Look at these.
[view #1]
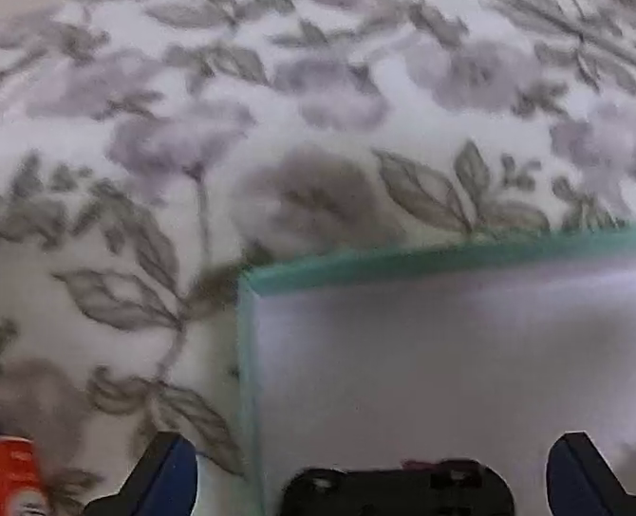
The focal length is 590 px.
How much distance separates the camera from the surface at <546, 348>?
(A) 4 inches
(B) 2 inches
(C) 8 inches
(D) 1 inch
(C)
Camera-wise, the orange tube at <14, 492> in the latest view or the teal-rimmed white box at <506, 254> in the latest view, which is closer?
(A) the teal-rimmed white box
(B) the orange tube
(B)
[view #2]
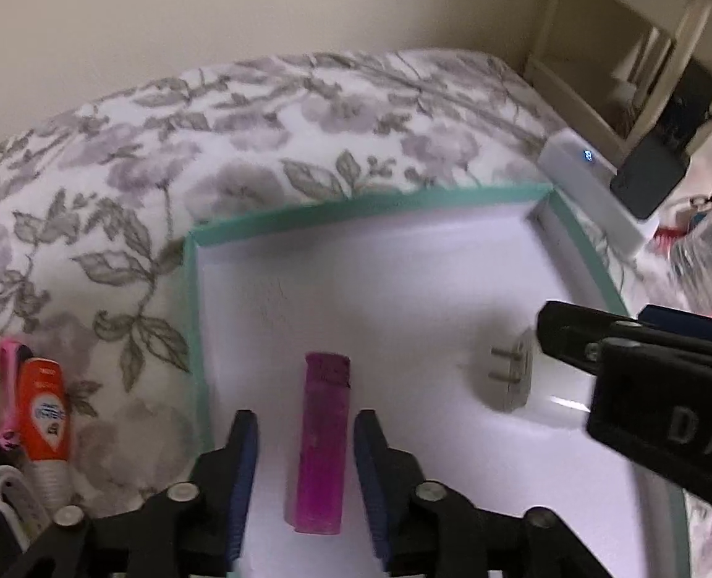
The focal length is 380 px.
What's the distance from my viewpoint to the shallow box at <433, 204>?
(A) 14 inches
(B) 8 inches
(B)
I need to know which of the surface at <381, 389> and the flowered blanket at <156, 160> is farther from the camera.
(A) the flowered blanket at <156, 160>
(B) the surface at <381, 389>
(A)
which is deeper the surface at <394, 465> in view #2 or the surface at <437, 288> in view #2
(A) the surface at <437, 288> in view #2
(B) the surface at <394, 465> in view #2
(A)
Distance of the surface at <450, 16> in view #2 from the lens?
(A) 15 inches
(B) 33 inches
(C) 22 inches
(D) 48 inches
(A)
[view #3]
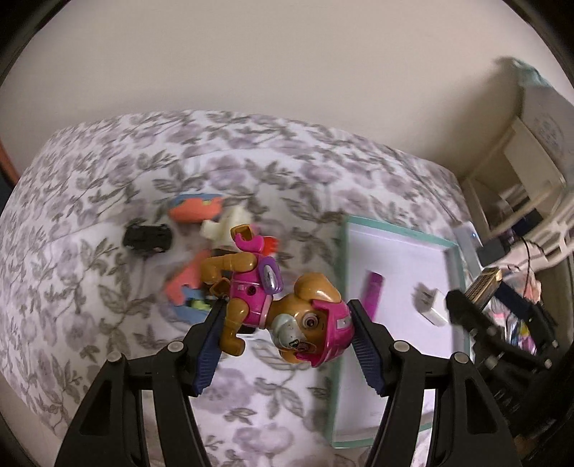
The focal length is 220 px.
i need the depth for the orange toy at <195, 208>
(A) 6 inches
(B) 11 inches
(B)
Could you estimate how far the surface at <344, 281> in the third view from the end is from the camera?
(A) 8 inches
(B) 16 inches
(A)
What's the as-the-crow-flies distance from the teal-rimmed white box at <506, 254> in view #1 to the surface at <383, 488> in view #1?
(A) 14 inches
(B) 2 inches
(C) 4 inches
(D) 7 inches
(C)
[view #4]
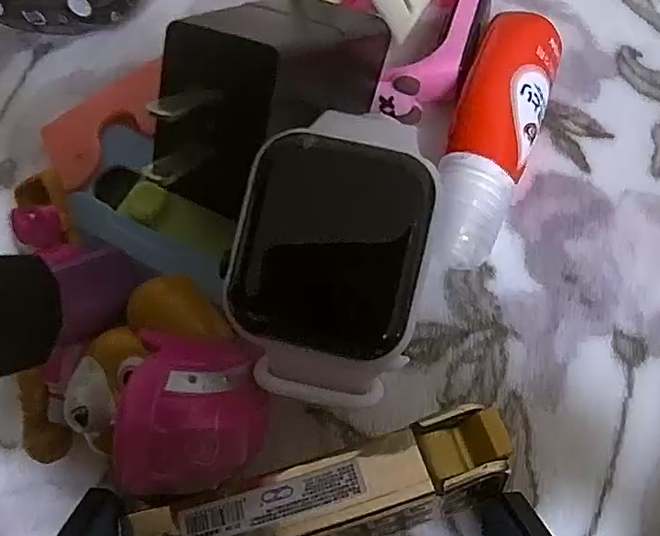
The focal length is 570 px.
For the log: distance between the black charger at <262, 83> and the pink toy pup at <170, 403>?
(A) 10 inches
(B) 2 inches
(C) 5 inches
(B)
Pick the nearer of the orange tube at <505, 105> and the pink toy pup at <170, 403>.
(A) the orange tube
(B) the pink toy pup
(B)
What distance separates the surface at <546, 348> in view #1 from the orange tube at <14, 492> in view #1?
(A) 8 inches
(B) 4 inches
(A)
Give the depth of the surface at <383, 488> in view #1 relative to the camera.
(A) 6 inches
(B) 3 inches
(A)
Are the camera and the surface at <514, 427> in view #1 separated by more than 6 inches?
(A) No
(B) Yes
(B)
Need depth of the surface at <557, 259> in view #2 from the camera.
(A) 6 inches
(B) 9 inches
(B)
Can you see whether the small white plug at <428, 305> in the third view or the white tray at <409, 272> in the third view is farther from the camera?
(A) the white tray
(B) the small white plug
(A)
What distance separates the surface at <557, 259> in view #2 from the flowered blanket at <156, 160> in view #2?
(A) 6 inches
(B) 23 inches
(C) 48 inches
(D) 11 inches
(D)
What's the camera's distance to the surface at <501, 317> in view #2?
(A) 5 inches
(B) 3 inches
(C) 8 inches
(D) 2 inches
(C)
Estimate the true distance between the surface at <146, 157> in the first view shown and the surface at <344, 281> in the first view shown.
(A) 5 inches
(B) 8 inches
(A)
